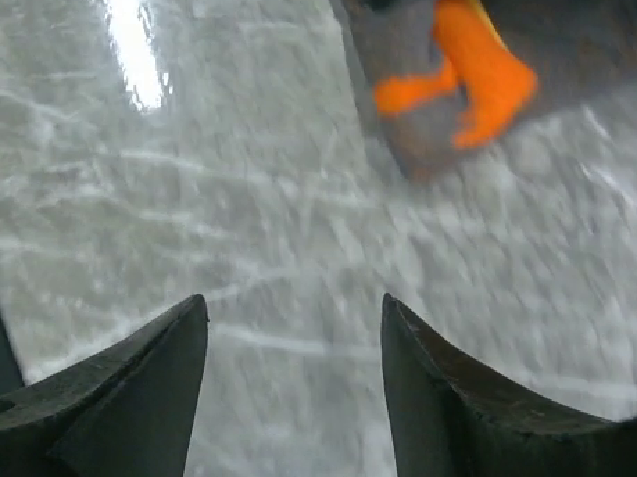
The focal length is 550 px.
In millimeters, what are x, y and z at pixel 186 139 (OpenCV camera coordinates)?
(-63, -47, 259)

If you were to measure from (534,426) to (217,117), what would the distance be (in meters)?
0.221

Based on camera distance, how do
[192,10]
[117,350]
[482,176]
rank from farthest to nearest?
[482,176] → [192,10] → [117,350]

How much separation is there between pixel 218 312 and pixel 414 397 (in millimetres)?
191

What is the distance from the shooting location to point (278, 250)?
271 mm

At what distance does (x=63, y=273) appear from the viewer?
268mm

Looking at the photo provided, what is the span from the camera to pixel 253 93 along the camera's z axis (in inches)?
10.09

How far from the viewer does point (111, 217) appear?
26.4 centimetres

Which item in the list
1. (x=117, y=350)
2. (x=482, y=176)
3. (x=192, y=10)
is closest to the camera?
(x=117, y=350)

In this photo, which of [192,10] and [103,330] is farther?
[103,330]

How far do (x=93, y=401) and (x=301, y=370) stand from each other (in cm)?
21.1

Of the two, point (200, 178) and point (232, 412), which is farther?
point (232, 412)

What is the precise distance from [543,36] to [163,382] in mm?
235

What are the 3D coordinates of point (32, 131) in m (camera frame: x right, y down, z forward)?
(-0.135, -0.051, 0.255)

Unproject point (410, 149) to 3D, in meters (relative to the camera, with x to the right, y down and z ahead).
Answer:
(0.043, -0.042, 0.256)

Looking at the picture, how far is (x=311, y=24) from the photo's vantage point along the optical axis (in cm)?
25.1

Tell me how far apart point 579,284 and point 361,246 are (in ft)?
0.379

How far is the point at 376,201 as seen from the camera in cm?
26.9

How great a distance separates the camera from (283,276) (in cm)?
27.4

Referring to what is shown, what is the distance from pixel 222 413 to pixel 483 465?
0.247 m

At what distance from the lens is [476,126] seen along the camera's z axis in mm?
240

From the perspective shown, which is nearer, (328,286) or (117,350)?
(117,350)

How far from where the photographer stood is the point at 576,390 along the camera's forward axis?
0.963ft
